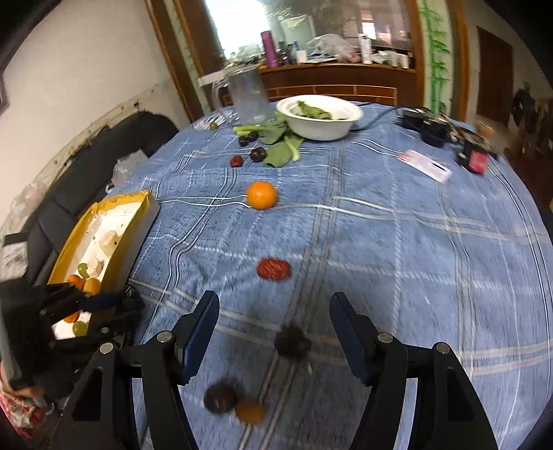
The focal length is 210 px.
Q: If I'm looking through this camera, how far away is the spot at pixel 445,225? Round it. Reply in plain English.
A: Approximately 18 cm.
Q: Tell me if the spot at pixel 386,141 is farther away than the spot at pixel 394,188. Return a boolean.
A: true
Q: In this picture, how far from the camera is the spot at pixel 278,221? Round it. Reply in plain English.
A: It's 24 cm away.
